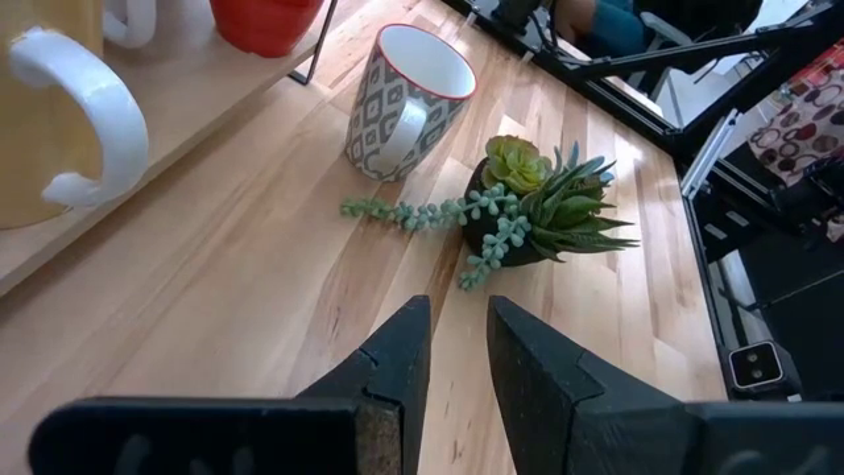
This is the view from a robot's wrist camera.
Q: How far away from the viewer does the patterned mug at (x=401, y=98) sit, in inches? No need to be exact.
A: approx. 12 inches
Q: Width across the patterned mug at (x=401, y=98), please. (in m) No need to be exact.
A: approx. 0.08 meters
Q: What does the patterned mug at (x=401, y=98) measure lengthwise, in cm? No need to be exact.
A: approx. 12 centimeters
